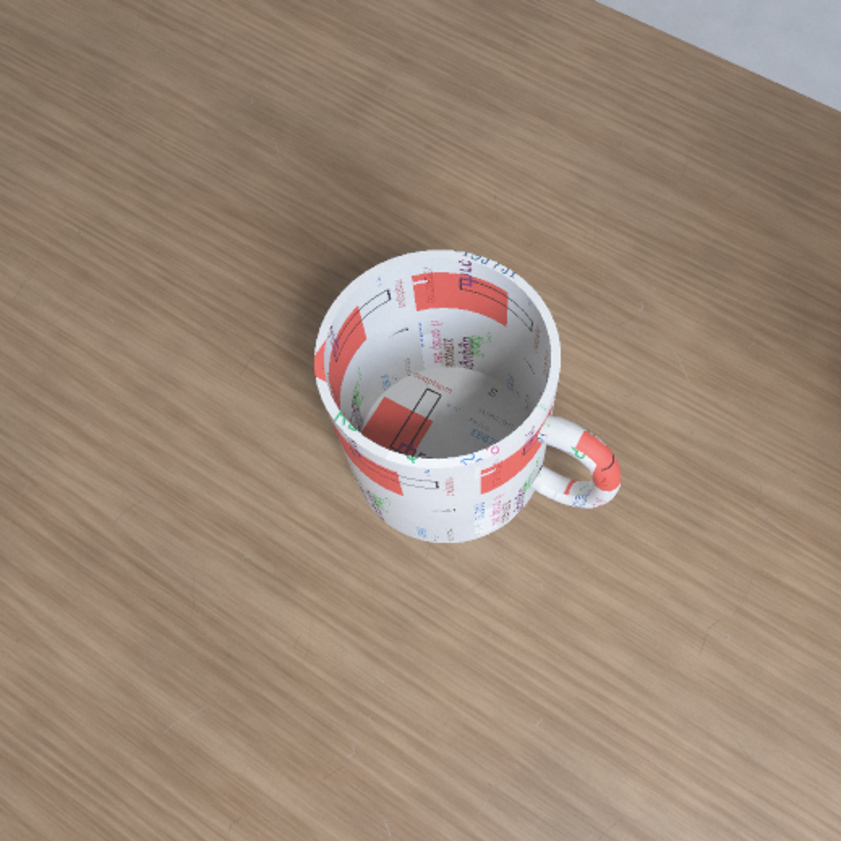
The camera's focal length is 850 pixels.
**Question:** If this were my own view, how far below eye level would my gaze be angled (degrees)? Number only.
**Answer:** 66

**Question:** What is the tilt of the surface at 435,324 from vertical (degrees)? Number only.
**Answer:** 0

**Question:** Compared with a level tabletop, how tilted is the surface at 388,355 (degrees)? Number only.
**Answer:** 90

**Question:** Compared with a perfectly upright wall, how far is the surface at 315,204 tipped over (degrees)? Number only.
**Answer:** 90

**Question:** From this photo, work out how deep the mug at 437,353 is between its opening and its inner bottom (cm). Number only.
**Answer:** 8.0

